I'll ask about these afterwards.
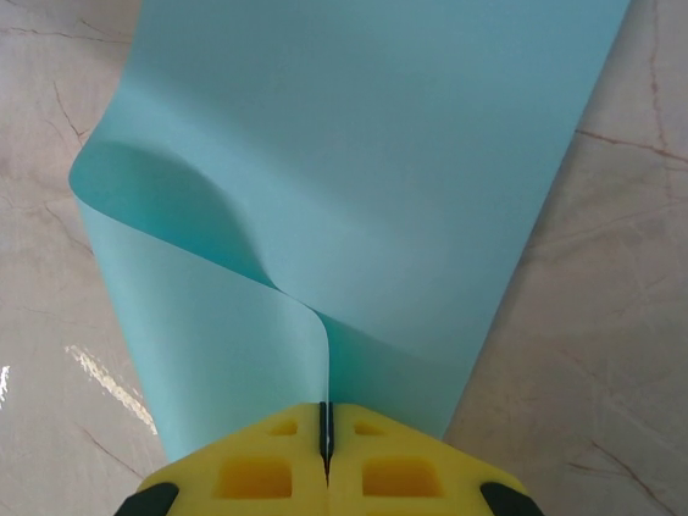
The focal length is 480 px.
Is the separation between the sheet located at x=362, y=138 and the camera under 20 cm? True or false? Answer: true
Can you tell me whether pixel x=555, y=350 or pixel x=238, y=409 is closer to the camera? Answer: pixel x=555, y=350
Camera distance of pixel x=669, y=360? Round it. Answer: 7 cm
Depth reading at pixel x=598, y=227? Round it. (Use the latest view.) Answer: 8 cm
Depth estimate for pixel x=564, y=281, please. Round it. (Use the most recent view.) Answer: 8 cm
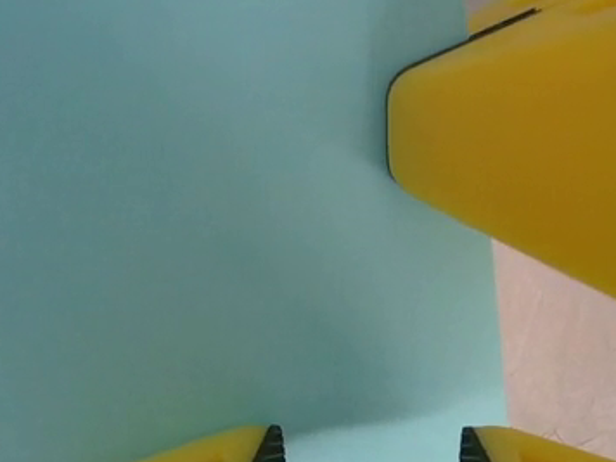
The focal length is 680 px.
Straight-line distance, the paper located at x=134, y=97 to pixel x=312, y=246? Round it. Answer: 3 cm
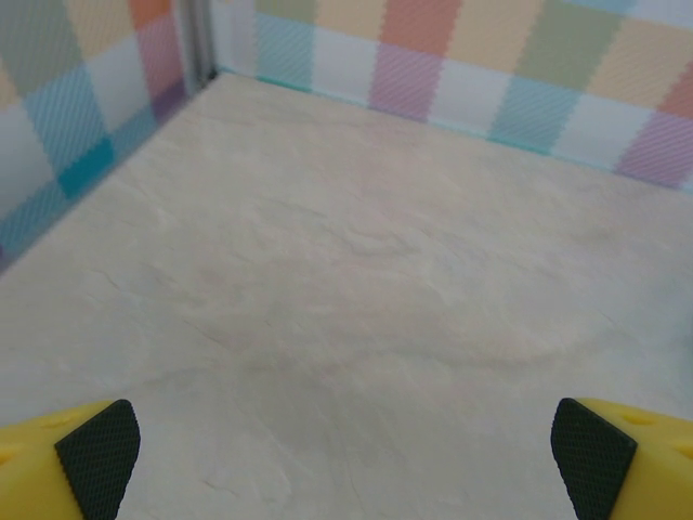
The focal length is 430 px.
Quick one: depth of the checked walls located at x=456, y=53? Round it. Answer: 53 cm
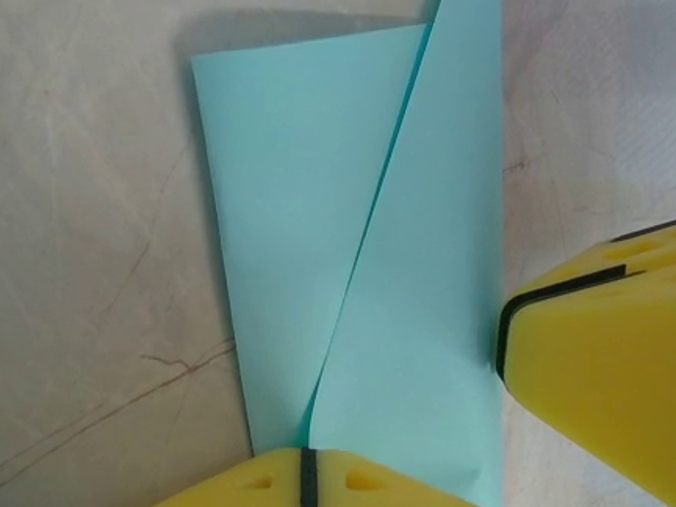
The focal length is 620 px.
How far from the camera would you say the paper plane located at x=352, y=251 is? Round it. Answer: 10 cm
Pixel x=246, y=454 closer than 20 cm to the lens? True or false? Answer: true
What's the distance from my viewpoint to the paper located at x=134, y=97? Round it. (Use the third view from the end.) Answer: 9 cm
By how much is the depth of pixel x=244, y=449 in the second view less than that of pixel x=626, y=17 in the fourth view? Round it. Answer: 10 cm
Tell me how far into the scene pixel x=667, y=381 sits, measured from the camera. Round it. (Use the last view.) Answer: 8 cm
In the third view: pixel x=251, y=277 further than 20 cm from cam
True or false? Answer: true
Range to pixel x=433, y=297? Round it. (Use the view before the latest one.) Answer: 39 cm
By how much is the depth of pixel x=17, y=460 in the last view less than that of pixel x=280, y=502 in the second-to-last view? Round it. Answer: 20 cm
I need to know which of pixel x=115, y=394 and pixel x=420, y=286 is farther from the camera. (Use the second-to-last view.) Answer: pixel x=420, y=286
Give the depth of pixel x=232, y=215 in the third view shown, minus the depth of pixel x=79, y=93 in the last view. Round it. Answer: 36 cm
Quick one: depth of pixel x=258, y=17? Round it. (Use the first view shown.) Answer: 9 cm
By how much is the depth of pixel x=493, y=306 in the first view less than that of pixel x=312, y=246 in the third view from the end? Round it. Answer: 2 cm
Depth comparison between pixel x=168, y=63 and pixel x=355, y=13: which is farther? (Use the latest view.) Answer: pixel x=355, y=13
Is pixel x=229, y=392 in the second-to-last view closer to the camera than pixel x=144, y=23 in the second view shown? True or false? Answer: false
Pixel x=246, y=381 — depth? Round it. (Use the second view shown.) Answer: 10 cm
